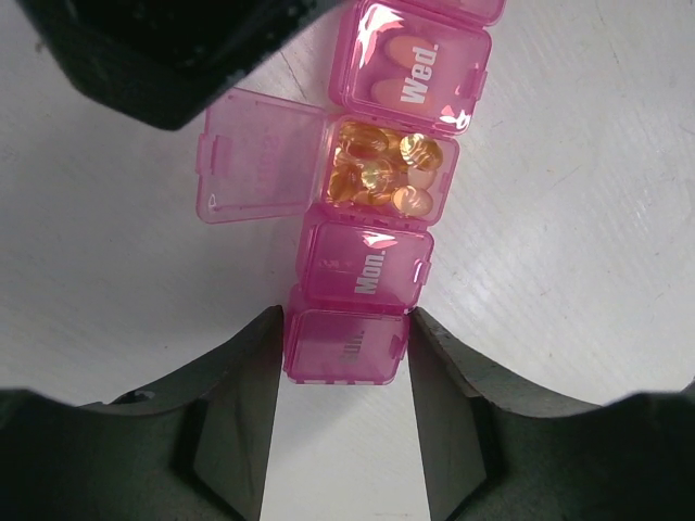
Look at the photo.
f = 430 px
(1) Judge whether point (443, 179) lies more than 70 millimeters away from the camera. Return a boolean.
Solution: true
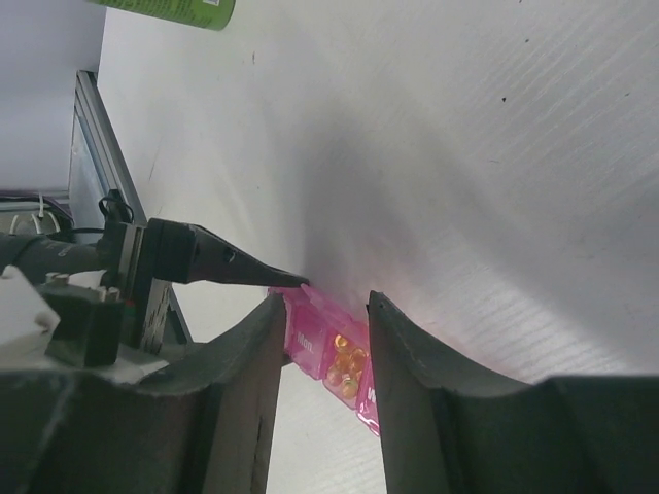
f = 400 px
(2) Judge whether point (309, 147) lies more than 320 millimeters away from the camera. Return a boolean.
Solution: false
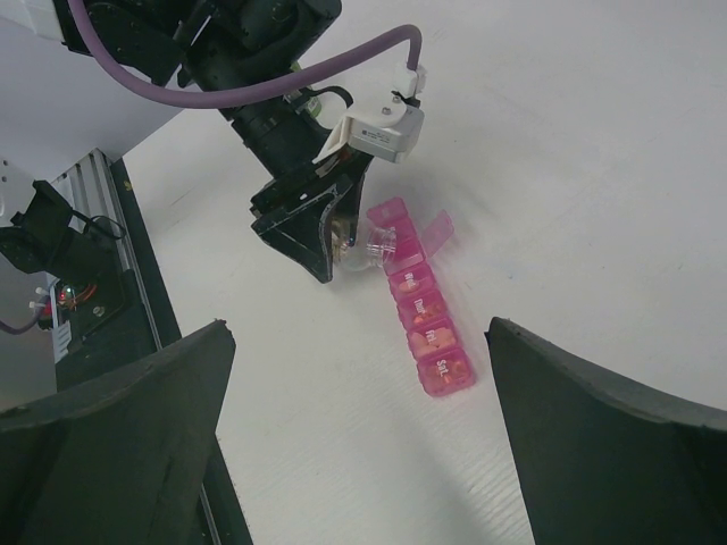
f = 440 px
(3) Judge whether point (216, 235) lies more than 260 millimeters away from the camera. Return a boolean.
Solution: true
